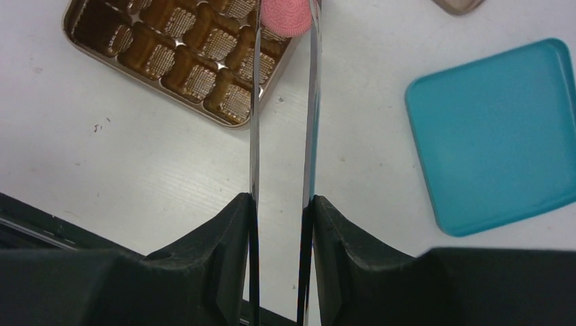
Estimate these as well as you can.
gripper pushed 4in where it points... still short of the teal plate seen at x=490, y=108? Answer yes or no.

yes

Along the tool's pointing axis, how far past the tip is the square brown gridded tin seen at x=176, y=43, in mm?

201

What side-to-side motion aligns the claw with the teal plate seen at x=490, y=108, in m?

right by 0.233

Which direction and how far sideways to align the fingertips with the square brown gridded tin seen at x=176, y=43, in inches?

left by 4.2

